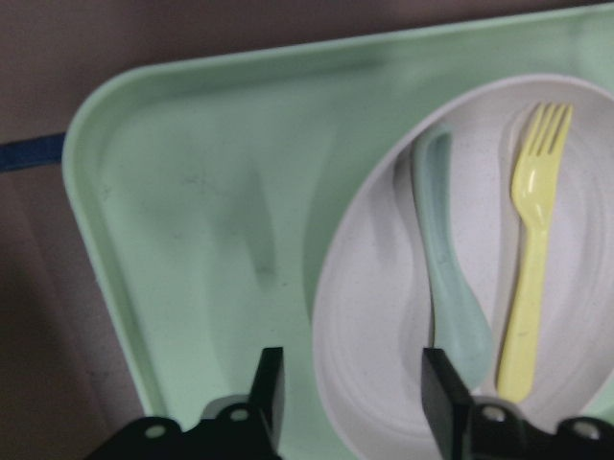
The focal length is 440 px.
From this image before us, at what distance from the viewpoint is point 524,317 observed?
0.753 ft

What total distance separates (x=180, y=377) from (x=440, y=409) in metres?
0.104

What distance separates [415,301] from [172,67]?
0.145 metres

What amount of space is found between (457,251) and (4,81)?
0.192 meters

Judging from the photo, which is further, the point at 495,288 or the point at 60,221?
the point at 495,288

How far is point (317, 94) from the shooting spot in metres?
0.172

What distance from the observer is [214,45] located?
0.527ft

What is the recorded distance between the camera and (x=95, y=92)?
0.148m

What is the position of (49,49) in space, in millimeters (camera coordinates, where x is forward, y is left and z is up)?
(143, 84, 59)

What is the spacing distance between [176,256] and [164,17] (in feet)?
0.278

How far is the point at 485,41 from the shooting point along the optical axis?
0.195 meters

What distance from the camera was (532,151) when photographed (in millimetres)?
205

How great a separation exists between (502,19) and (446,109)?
5.6 cm

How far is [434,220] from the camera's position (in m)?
0.197

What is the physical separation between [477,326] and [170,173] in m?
0.160

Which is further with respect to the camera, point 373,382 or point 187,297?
point 373,382

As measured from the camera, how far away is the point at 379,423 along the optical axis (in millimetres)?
214

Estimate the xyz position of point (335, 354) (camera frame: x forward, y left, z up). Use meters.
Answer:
(0.195, -0.011, -0.054)

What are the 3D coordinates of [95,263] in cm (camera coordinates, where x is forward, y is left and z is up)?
(15.9, 7.7, -1.1)

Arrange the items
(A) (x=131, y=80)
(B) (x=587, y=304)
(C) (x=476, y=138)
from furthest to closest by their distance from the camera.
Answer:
(B) (x=587, y=304)
(C) (x=476, y=138)
(A) (x=131, y=80)

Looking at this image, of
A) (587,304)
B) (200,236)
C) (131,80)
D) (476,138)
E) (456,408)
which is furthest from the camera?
(587,304)

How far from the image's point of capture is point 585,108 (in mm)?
205

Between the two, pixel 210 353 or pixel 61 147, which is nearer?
pixel 61 147
